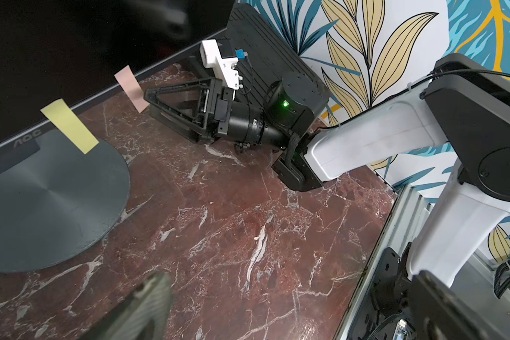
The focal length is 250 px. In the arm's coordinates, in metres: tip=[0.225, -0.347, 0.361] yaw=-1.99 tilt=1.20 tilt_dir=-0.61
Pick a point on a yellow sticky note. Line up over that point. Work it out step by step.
Yellow sticky note: pixel (57, 111)
Spot straight below the gripper: (180, 339)
Gap right in the picture: about -0.179 m
Gap up in the picture: about 0.159 m
Picture right, in the arm's axes = (cos(yaw), sin(yaw)) = (cos(-1.99), sin(-1.99)) = (-0.407, -0.913)
Picture up, in the arm's axes = (-sin(yaw), cos(yaw)) = (0.913, -0.407)
Move = gap right * picture right + gap up * picture up = -0.179 * (-0.407, -0.913) + 0.159 * (0.913, -0.407) = (0.218, 0.099) m
Target = tip + move = (0.225, -0.347) + (0.218, 0.099) = (0.443, -0.248) m
Length of the move = sqrt(0.218^2 + 0.099^2) = 0.239 m
Lined up before the move (within 0.02 m)? 0.239 >= 0.02, so no
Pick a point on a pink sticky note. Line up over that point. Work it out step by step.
Pink sticky note: pixel (124, 77)
Spot straight below the gripper: (180, 339)
Gap right in the picture: about -0.144 m
Gap up in the picture: about 0.225 m
Picture right, in the arm's axes = (cos(yaw), sin(yaw)) = (cos(-1.99), sin(-1.99)) = (-0.407, -0.913)
Picture up, in the arm's axes = (-sin(yaw), cos(yaw)) = (0.913, -0.407)
Move = gap right * picture right + gap up * picture up = -0.144 * (-0.407, -0.913) + 0.225 * (0.913, -0.407) = (0.264, 0.040) m
Target = tip + move = (0.225, -0.347) + (0.264, 0.040) = (0.489, -0.307) m
Length of the move = sqrt(0.264^2 + 0.040^2) = 0.267 m
Lined up before the move (within 0.02 m)? 0.267 >= 0.02, so no
